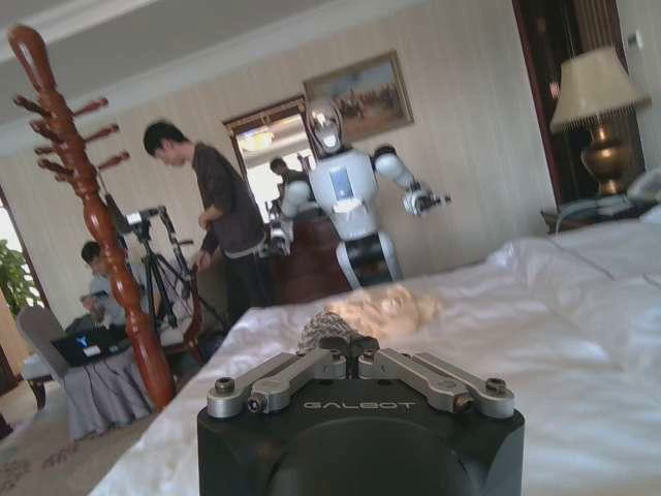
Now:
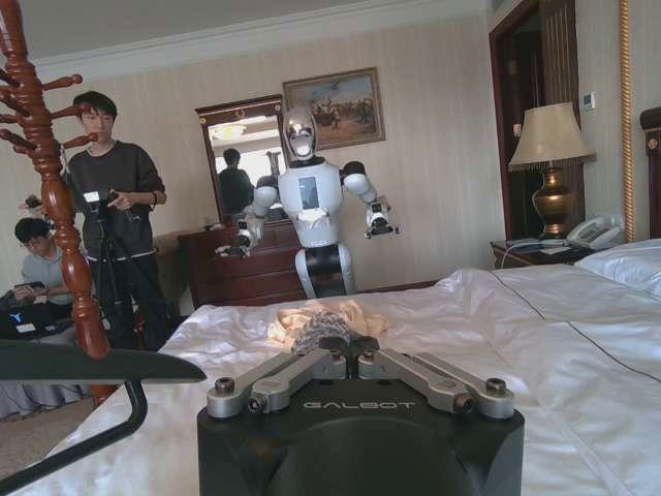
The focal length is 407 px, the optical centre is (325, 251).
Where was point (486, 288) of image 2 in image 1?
[543, 256]
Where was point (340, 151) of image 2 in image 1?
[369, 140]
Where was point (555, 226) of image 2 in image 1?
[611, 183]
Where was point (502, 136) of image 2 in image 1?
[538, 99]
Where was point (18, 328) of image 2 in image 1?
[85, 351]
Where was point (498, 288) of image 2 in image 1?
[556, 254]
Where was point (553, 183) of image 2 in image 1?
[603, 138]
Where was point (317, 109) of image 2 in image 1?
[340, 102]
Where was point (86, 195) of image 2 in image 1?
[129, 215]
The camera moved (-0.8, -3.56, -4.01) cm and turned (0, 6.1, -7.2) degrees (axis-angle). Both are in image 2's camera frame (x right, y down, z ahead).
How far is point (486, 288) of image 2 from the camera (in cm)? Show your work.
Same point in image 1: (543, 256)
Lens distortion: small
Corrected for the turn = (543, 256) rotated by (0, -6.1, 7.2) degrees = (488, 279)
Disparity in y = 279 - 288 = -9 px, too small to triangulate
Estimated depth ≈ 135.4 cm
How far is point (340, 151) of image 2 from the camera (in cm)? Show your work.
Same point in image 1: (369, 140)
Lens distortion: small
Corrected for the turn = (369, 140) rotated by (0, -6.1, 7.2) degrees = (339, 144)
Disparity in y = 144 - 151 = -7 px, too small to triangulate
Estimated depth ≈ 354.8 cm
